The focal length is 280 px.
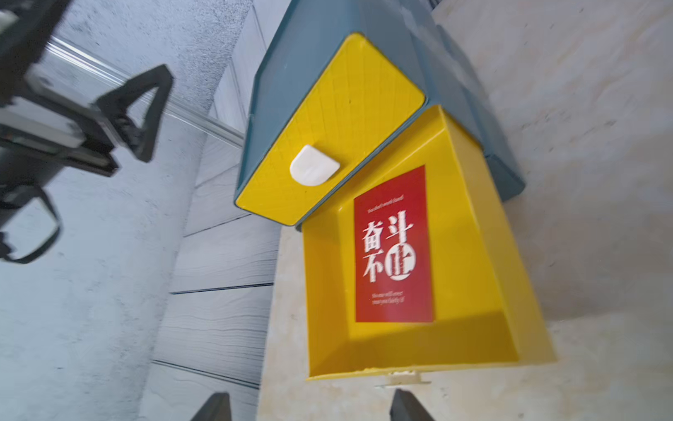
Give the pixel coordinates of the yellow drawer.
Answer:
(416, 354)

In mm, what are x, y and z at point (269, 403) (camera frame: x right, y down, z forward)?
(-132, 353, 507)

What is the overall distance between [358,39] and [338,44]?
12 mm

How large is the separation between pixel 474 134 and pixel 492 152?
2.5 centimetres

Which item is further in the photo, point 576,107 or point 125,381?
point 125,381

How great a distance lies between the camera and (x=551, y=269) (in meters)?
0.24

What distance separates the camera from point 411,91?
199mm

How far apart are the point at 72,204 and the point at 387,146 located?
2.076ft

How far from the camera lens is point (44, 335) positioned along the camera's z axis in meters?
0.43

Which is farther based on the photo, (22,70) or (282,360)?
(282,360)

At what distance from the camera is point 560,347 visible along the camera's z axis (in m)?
0.22

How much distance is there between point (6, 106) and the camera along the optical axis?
16.7cm

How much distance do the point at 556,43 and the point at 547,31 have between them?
0.02m

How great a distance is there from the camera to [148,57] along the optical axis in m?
0.64

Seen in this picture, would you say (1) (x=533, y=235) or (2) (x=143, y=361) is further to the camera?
(2) (x=143, y=361)

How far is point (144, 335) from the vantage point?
0.52m

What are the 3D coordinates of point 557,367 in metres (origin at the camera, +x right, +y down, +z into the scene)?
(0.167, 0.112, 0.217)

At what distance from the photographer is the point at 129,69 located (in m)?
0.66
